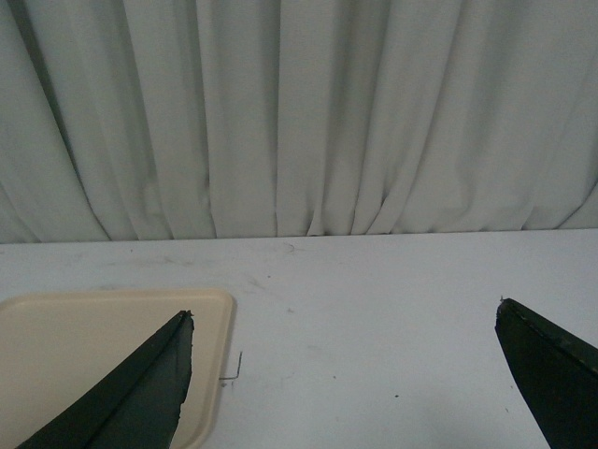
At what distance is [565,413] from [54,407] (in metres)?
0.435

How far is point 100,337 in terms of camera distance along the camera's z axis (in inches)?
17.48

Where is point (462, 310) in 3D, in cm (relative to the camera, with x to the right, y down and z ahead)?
(21.2, 10.6, 48.4)

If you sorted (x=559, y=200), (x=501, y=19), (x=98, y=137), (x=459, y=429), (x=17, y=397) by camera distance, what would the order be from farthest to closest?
(x=559, y=200)
(x=98, y=137)
(x=501, y=19)
(x=17, y=397)
(x=459, y=429)

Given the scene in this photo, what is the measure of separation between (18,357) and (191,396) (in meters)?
0.216

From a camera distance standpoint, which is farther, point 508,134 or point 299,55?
point 508,134

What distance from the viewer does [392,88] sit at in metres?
0.472

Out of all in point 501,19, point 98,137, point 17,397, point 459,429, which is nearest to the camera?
point 459,429

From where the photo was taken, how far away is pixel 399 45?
0.441 meters

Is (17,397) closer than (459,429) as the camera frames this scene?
No

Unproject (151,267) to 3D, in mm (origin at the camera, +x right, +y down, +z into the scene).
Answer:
(-225, 59, 565)

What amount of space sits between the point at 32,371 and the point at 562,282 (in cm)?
68.7

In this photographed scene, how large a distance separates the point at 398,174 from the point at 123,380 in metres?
0.523

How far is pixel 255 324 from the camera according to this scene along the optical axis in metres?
0.464

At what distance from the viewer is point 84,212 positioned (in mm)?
583

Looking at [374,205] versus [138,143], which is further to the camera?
[374,205]

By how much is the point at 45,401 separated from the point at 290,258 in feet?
1.138

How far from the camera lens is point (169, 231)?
24.47 inches

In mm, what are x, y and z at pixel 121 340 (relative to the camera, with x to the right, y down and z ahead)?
(-213, 132, 440)

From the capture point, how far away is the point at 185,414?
1.162ft

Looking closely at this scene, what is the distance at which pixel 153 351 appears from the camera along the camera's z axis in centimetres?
8.0

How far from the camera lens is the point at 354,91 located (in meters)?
0.496

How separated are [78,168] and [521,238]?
28.16 inches
